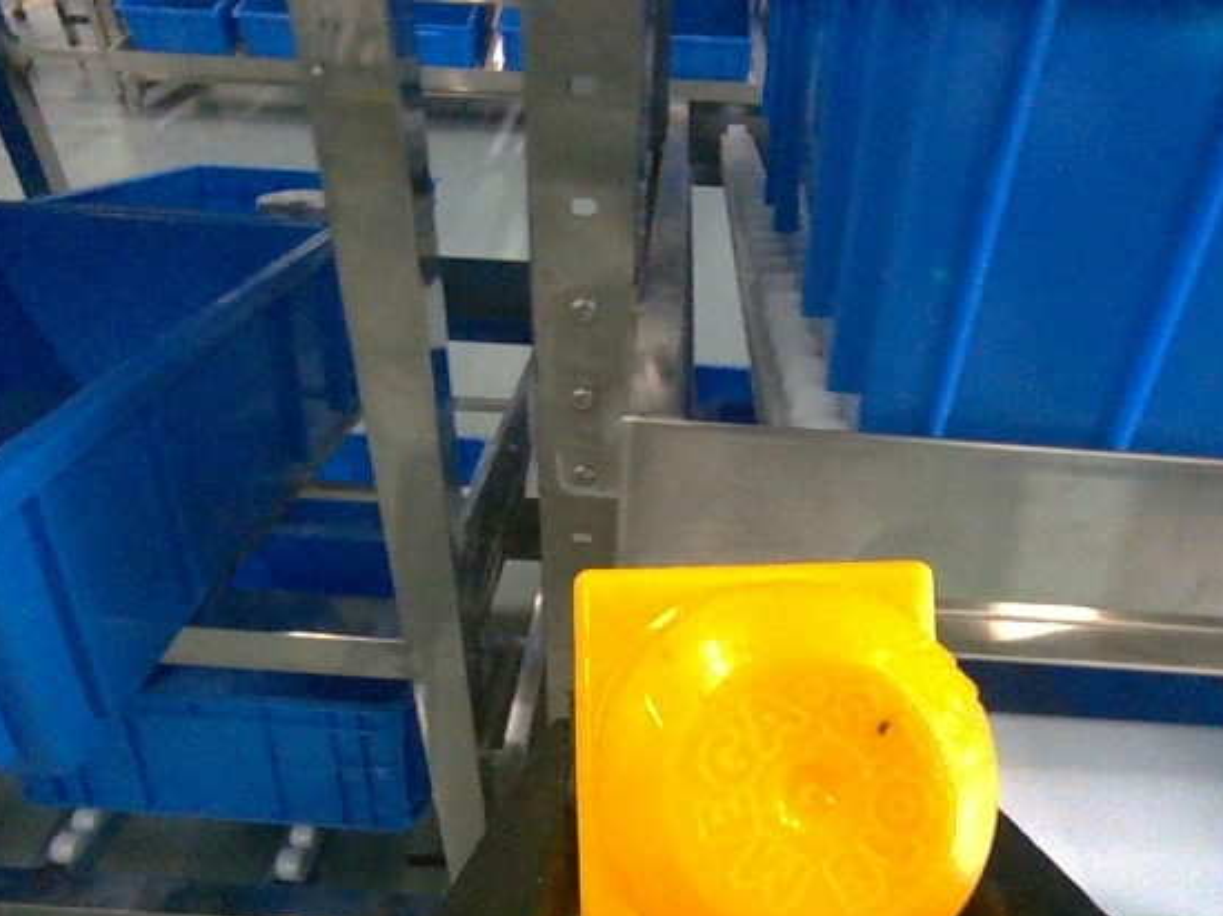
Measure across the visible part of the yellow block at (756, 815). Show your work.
Physical span ≈ 3.2 cm
Endpoints: (579, 818), (997, 813)
Span in the image = √((997 − 579)² + (818 − 813)²) = 418 px
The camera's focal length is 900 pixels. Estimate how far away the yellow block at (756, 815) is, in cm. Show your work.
Distance = focal length × physical span / span in the image = 900 × 3.2 / 418 = 6.9 cm
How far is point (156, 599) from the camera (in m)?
0.510
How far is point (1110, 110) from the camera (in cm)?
26.6
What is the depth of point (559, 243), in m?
0.401
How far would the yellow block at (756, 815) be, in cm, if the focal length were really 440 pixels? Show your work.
Distance = focal length × physical span / span in the image = 440 × 3.2 / 418 = 3.4 cm
